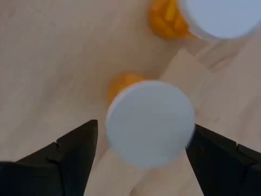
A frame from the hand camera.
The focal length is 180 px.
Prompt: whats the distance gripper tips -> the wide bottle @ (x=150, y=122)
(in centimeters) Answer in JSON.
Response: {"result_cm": 3.1}

